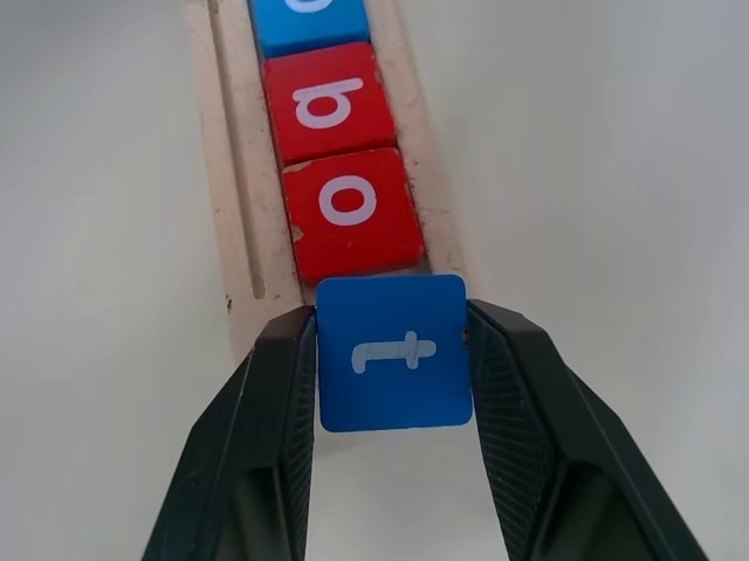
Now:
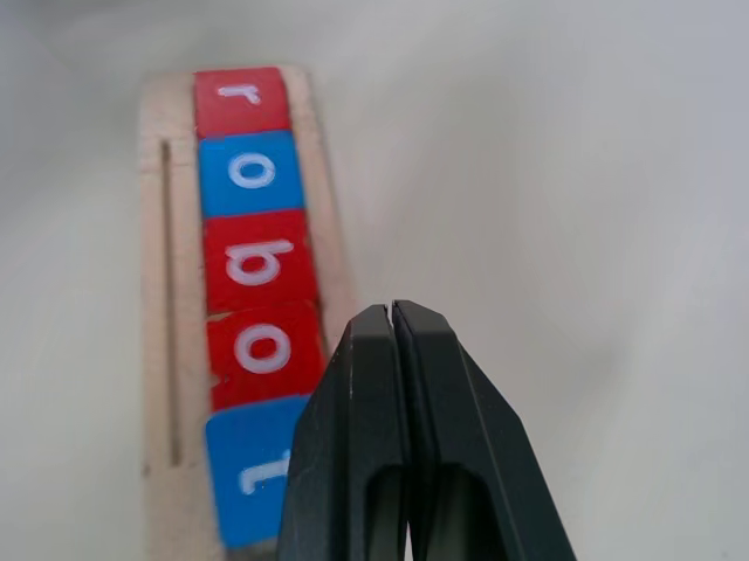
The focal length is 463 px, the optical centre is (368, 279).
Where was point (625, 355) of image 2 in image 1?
[733, 238]
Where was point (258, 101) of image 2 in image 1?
out of view
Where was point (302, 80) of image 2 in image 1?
out of view
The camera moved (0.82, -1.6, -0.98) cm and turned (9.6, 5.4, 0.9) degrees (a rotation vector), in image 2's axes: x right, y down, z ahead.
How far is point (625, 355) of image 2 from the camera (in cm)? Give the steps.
In image 1: (733, 238)
Lens distortion: small
Corrected for the turn = (733, 238) rotated by (-9.6, -5.4, -0.9) degrees = (666, 311)
Parallax in y = 311 - 355 = -44 px
Pixels from centre = 311 - 279 = 32 px
Depth = (focal length · move down - pixels from centre · move ahead) / parallax = (463 · (-1.6) - 32 · (-0.98)) / (-44) = (-740.8 - (-31.36)) / (-44) = -709.44 / (-44) = 16.1 cm
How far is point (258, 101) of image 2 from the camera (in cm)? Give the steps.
In image 1: out of view, so can't triangulate
Estimated depth ≈ 17.2 cm
